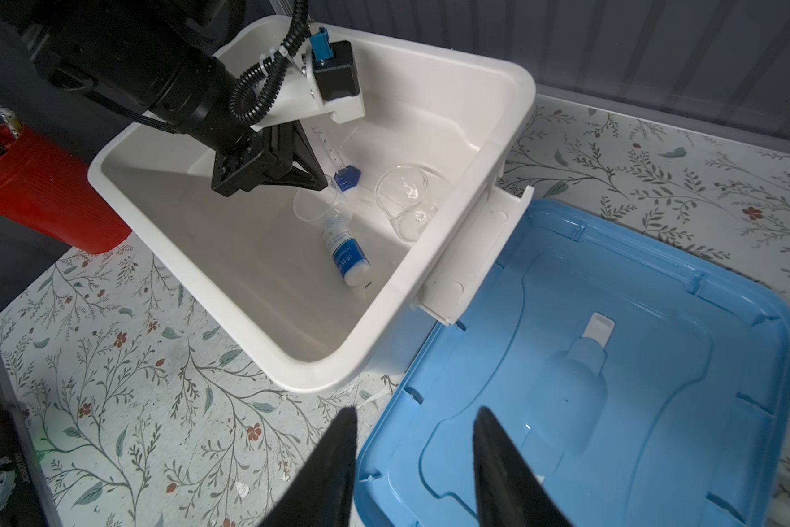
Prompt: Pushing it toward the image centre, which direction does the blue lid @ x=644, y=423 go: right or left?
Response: left

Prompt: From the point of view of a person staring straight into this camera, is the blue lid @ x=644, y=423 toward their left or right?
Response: left

